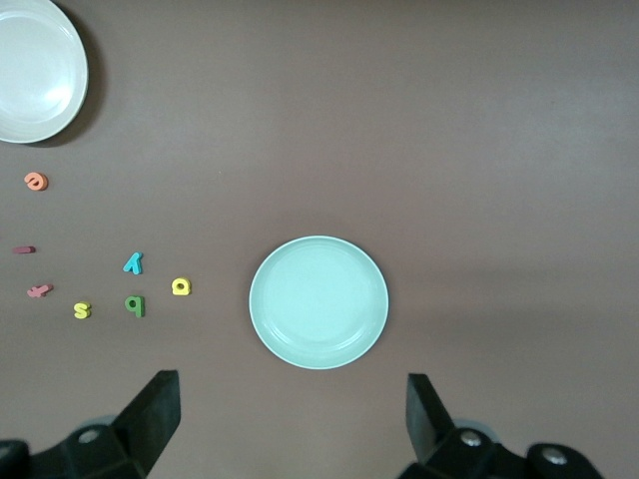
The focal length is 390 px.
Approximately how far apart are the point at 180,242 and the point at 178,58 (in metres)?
0.258

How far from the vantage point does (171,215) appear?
56.1 cm

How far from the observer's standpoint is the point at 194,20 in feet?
1.703

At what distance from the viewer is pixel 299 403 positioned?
60.2 cm

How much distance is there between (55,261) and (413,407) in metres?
0.619

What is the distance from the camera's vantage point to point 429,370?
23.15 inches

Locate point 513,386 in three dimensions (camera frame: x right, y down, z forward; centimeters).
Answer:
(29.4, 22.4, 58.8)

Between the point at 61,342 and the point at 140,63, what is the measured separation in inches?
17.25

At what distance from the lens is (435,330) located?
57.8 centimetres

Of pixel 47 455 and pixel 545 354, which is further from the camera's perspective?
pixel 545 354

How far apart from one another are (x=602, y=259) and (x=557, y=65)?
0.927ft

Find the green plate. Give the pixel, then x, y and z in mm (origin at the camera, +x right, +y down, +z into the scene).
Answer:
(318, 301), at (-6, 90, 573)

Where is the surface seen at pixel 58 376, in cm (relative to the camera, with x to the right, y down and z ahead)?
(-41.7, 21.5, 60.5)

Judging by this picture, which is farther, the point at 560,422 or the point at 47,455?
the point at 560,422

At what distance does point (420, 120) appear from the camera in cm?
53.3

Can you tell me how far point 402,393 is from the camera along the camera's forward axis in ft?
1.952

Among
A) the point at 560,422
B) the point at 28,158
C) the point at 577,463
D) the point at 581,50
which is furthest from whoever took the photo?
the point at 560,422

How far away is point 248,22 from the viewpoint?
51.8cm
